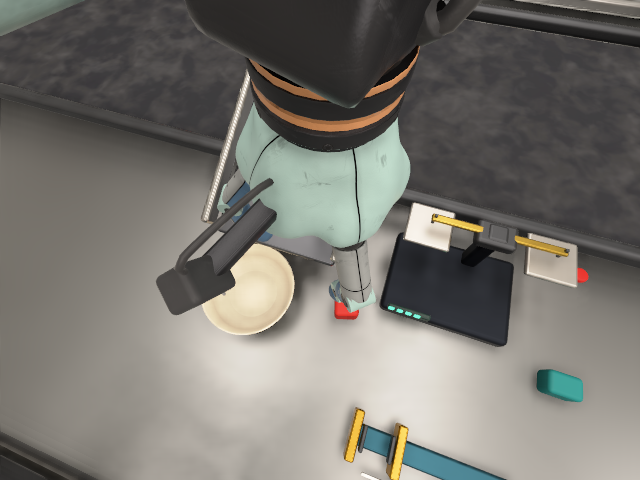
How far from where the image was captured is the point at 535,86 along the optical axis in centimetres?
58.6

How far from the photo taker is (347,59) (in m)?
0.067

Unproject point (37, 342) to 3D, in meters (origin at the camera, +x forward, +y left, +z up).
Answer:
(0.462, 0.427, -0.155)

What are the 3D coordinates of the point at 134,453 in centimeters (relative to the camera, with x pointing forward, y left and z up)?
(40.0, 24.3, -27.9)

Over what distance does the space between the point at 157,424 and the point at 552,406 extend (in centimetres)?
53.0

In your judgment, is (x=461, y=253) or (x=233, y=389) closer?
(x=233, y=389)

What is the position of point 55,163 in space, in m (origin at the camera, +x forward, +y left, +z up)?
(0.605, 0.524, 0.151)

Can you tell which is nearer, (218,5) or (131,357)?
(218,5)

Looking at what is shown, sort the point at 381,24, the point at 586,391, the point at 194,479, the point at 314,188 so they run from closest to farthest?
the point at 381,24 → the point at 314,188 → the point at 194,479 → the point at 586,391

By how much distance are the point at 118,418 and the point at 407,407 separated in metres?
0.393

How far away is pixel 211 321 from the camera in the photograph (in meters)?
0.422

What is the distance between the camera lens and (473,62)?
0.619 m

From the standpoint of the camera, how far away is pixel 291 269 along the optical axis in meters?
0.450

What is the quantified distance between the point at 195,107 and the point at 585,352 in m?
0.760

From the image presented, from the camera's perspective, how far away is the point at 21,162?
609 mm

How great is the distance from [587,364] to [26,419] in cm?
78.0

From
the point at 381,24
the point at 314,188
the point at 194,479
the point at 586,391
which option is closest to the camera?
the point at 381,24

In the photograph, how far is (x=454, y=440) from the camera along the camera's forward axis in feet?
1.295

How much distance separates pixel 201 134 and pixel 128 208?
0.191m

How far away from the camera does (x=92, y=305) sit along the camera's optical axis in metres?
0.483

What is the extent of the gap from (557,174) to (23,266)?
0.903 m

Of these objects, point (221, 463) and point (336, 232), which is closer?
point (336, 232)

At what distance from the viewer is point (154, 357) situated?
1.470 ft
